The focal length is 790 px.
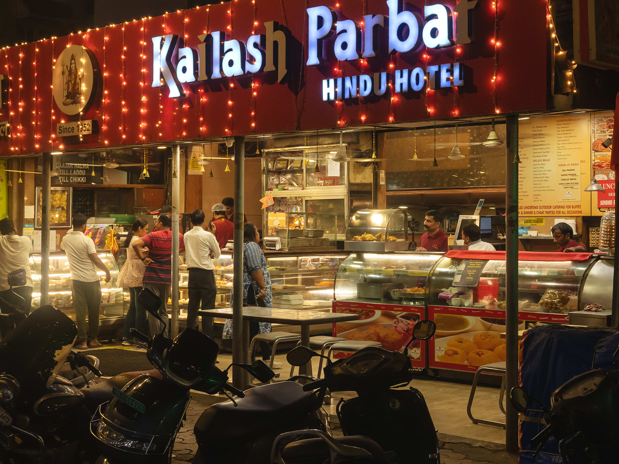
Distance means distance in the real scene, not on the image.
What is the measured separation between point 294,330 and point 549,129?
17.0 ft

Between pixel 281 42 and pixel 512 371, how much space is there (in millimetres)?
4141

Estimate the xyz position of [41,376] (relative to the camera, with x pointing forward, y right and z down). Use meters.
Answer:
(5.83, -1.98, 1.07)

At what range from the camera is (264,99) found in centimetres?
860

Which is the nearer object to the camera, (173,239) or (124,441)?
(124,441)

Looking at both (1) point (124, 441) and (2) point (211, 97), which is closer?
(1) point (124, 441)

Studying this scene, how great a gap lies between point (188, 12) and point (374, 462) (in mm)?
6903

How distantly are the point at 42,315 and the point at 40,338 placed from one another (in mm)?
168

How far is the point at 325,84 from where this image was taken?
8.04 m

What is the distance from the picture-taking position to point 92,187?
16.8 m

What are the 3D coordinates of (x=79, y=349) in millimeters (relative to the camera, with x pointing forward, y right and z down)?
(12240, -3561, 1814)

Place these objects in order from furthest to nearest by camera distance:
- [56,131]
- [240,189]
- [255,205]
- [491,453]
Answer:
[255,205] > [56,131] > [240,189] > [491,453]

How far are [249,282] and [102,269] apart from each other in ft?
8.41

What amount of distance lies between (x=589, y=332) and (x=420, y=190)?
33.8ft

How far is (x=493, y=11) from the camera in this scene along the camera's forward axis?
269 inches

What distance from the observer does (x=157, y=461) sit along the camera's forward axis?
13.9 feet

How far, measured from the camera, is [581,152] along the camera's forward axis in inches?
488

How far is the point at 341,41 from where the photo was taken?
25.8ft

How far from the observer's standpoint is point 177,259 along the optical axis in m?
9.67

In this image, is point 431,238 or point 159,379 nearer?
point 159,379

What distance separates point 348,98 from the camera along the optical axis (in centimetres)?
785

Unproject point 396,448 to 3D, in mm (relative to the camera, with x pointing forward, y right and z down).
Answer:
(4417, 484, 1199)

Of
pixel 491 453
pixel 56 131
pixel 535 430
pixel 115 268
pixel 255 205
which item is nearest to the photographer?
pixel 535 430
